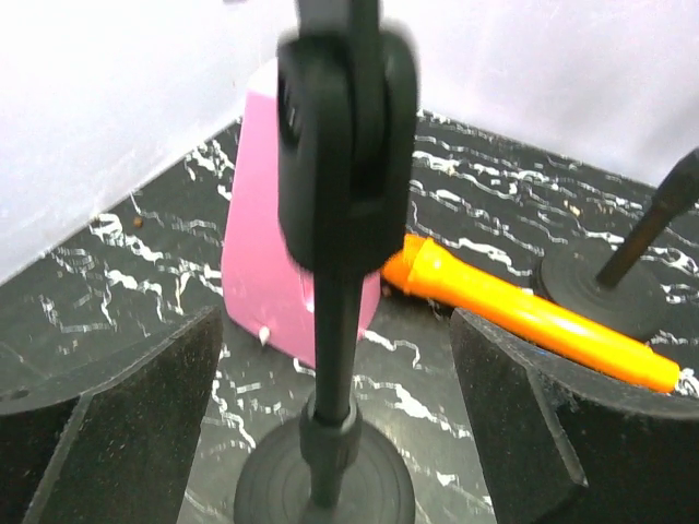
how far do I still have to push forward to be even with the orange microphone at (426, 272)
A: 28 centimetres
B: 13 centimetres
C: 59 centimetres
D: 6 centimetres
B
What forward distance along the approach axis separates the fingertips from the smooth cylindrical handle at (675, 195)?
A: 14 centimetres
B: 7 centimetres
A
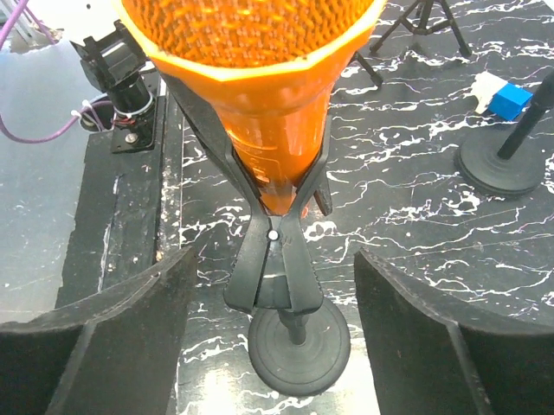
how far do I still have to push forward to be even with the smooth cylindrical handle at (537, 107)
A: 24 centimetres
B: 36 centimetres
A
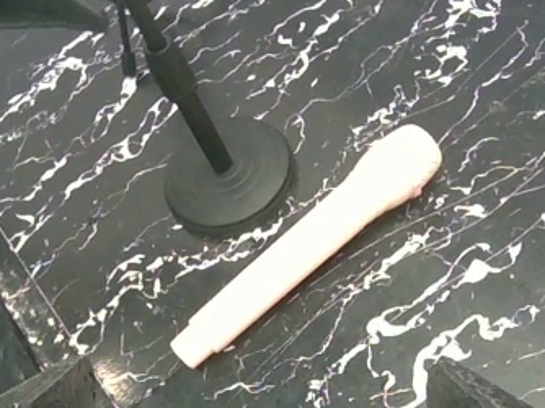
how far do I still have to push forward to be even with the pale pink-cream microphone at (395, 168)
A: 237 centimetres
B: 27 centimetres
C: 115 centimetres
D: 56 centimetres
B
